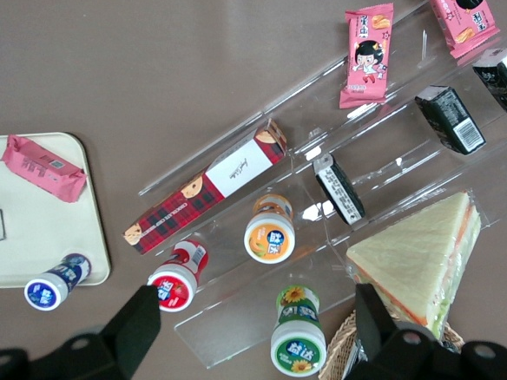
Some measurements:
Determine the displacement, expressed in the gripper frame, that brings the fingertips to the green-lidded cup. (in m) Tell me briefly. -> It needs 0.024 metres to the right, 0.129 metres down and 0.149 metres forward.
